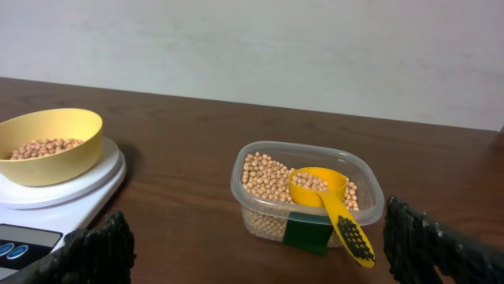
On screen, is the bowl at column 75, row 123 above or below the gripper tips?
above

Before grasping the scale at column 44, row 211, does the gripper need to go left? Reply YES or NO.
YES

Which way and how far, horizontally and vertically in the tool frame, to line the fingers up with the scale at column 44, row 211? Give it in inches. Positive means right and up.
-8.7, -4.4

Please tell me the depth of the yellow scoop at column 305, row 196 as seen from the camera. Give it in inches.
10.6

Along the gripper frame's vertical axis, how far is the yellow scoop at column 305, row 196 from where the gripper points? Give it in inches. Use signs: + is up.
-3.7

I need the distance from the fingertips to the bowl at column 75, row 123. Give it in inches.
13.7

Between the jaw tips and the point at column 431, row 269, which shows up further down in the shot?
the point at column 431, row 269

